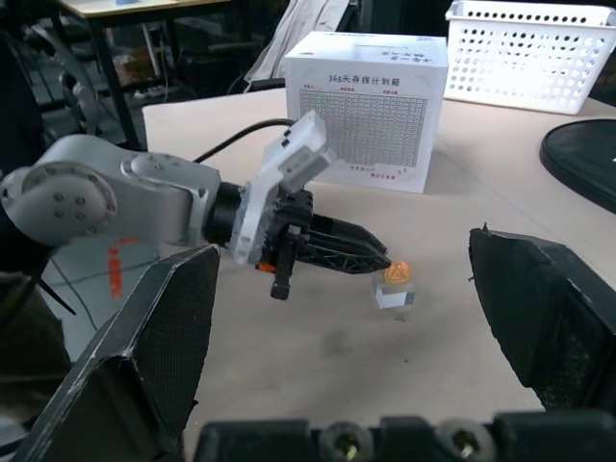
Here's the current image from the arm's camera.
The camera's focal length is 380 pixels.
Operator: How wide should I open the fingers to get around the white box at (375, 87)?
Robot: 16.1 centimeters
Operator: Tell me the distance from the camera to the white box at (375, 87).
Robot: 38.5 centimeters
